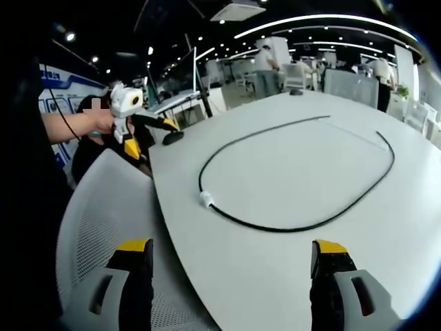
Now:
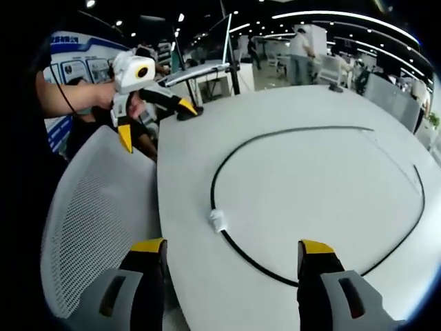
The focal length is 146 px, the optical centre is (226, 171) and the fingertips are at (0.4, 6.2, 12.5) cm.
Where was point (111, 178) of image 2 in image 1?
[116, 192]
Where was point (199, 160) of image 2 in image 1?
[187, 167]
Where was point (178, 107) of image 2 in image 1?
[164, 125]
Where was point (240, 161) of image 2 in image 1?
[220, 161]
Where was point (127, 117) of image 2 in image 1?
[129, 135]
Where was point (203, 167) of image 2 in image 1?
[191, 170]
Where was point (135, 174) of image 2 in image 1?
[137, 186]
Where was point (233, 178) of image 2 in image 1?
[217, 173]
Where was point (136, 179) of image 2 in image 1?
[138, 190]
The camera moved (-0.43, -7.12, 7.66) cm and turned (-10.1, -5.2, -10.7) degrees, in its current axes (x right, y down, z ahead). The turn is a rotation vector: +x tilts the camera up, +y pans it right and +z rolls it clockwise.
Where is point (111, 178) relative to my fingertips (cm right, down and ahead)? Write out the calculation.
Match in image 1: (116, 192)
Lens distortion: too large to triangulate
Depth by eye ≈ 21.4 cm
Right of the camera ≈ -22.0 cm
Down from the camera ≈ 1.4 cm
Offset = (right, down, depth) - fingertips = (-22.0, 1.4, 21.4) - (0.4, 6.2, 12.5) = (-22.4, -4.8, 8.9) cm
Would closing now pinch that exact spot? no
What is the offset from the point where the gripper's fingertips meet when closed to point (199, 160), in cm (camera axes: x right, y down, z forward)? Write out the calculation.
Match in image 1: (187, 167)
Lens distortion: small
With the camera's turn undone = (187, 167) rotated by (10.1, 5.2, 10.7) degrees = (204, 135)
Shift in y = 135 - 160 = -25 px
Pixels from centre = 135 - 171 = -36 px
Depth = (focal length * move down - pixels from centre * move ahead) / shift = (146 * (-7.12) - (-36) * 7.66) / (-25) = (-1039.52 - (-275.76)) / (-25) = -763.76 / (-25) = 30.6 cm
Right of the camera ≈ -5.8 cm
Down from the camera ≈ -2.4 cm
Offset = (right, down, depth) - fingertips = (-5.8, -2.4, 30.6) - (0.4, 6.2, 12.5) = (-6.2, -8.6, 18.1) cm
Would closing now pinch that exact spot? no
